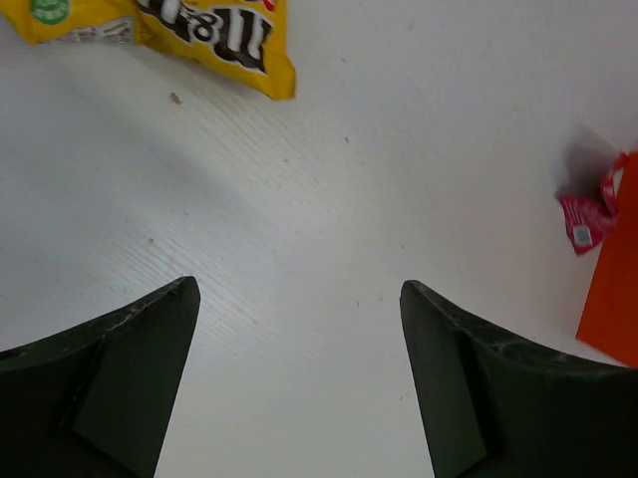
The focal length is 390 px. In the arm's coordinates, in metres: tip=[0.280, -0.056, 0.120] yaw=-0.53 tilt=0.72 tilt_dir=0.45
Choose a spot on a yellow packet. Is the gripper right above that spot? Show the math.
Yellow packet: at (189, 29)
Spot straight below the gripper: (229, 223)
Error right in the picture ~ -0.021 m
Error up in the picture ~ 0.099 m
Picture right, in the arm's axes = (cos(yaw), sin(yaw)) = (cos(-0.53), sin(-0.53)) = (0.863, -0.506)
Picture up, in the arm's axes = (-sin(yaw), cos(yaw)) = (0.506, 0.863)
Move = error right * picture right + error up * picture up = -0.021 * (0.863, -0.506) + 0.099 * (0.506, 0.863) = (0.032, 0.096) m
New position = tip + move = (0.280, -0.056) + (0.032, 0.096) = (0.312, 0.040) m
Distance to move = sqrt(0.032**2 + 0.096**2) = 0.101 m
Lined up (within 0.02 m)? 0.101 >= 0.02, so no
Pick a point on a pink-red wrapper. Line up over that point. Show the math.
Pink-red wrapper: at (586, 214)
Spot straight below the gripper: (229, 223)
Error right in the picture ~ 0.308 m
Error up in the picture ~ -0.018 m (measured parallel to the ground, though from here the point appears above the landing spot)
Picture right, in the arm's axes = (cos(yaw), sin(yaw)) = (cos(-0.53), sin(-0.53)) = (0.863, -0.506)
Picture up, in the arm's axes = (-sin(yaw), cos(yaw)) = (0.506, 0.863)
Move = error right * picture right + error up * picture up = 0.308 * (0.863, -0.506) + (-0.018) * (0.506, 0.863) = (0.257, -0.171) m
New position = tip + move = (0.280, -0.056) + (0.257, -0.171) = (0.537, -0.227) m
Distance to move = sqrt(0.257**2 + (-0.171)**2) = 0.309 m
Lined up to begin with (within 0.02 m)? 0.309 >= 0.02, so no
